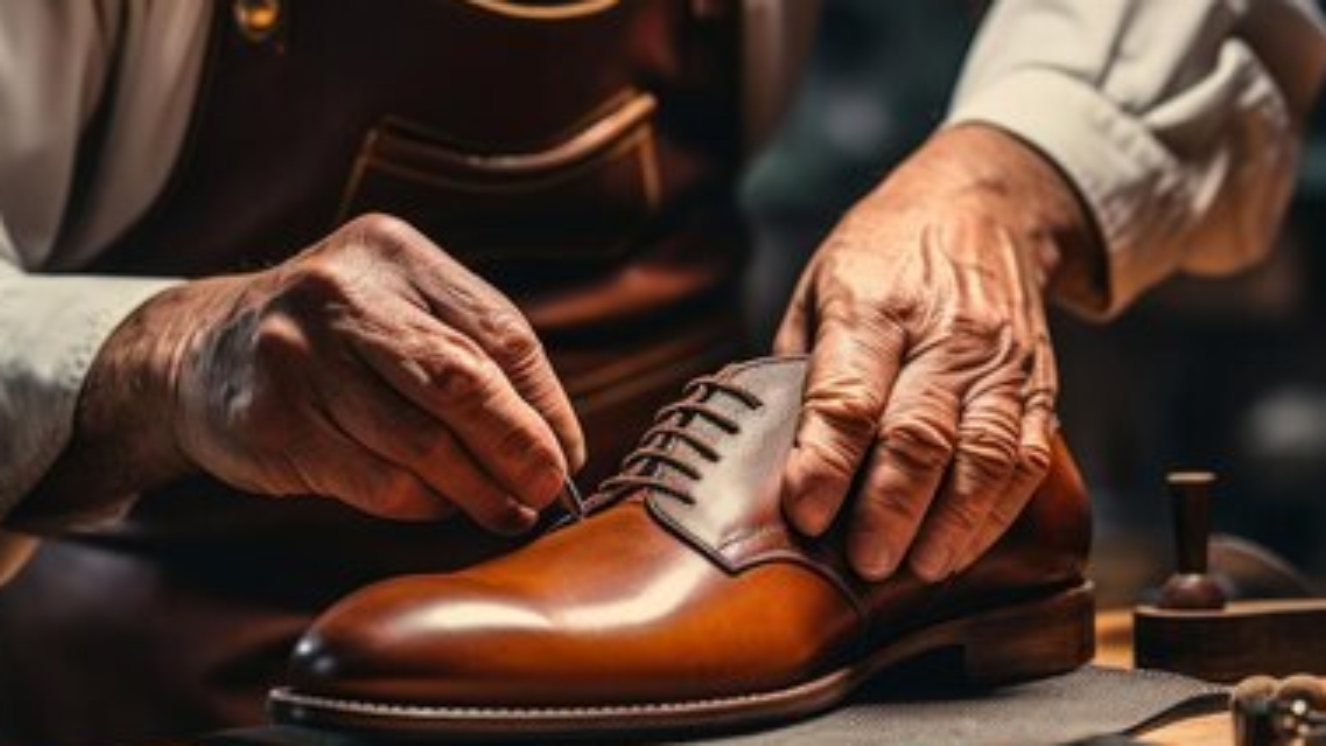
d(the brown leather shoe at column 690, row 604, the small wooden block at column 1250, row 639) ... 0.3 m.
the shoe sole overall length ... 0.3 m.
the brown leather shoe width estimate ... 0.1 m.
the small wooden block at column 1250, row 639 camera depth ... 1.6 m.
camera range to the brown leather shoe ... 1.5 m.
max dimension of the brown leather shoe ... 0.3 m.
